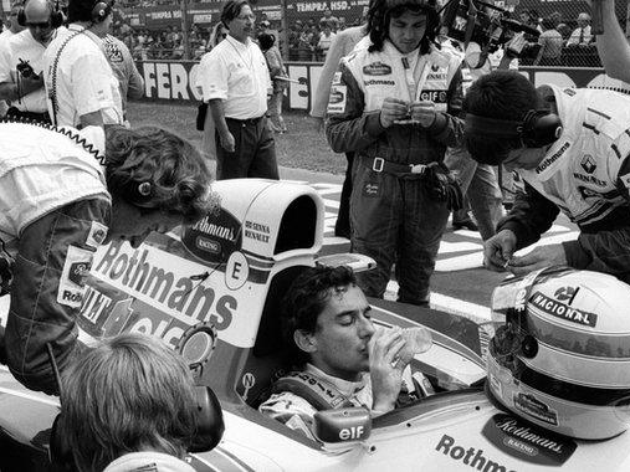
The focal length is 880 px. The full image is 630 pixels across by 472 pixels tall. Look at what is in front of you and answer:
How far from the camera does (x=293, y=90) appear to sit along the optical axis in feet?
50.2

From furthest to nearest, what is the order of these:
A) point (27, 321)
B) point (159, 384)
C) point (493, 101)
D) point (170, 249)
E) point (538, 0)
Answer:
point (538, 0) > point (170, 249) > point (493, 101) > point (27, 321) > point (159, 384)

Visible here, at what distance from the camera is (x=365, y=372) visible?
9.57 ft

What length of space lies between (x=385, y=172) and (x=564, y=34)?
8.86 metres

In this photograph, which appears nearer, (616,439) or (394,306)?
(616,439)

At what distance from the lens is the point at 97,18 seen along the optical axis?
5184 mm

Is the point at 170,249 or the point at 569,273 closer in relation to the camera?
the point at 569,273

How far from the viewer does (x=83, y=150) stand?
2.16 metres

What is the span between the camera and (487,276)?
20.1ft

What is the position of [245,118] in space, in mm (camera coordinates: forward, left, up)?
(6600, 523, 883)

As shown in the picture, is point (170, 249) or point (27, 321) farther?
point (170, 249)

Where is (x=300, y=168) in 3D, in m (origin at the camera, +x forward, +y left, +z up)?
(10.42, 0.18, 0.80)

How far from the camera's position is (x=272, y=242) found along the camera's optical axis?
297 centimetres

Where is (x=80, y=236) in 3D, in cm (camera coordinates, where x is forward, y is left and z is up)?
(205, 55, 0)

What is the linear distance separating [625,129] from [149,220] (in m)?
1.40

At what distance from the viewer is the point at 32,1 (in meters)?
5.75

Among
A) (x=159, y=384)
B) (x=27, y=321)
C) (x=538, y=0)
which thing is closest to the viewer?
(x=159, y=384)

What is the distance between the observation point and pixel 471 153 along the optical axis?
8.79 feet

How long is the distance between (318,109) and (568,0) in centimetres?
732

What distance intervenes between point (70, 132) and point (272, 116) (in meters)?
10.7

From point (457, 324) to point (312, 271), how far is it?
2.11 feet

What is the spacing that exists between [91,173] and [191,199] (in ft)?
0.85

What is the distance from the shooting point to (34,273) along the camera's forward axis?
79.3 inches
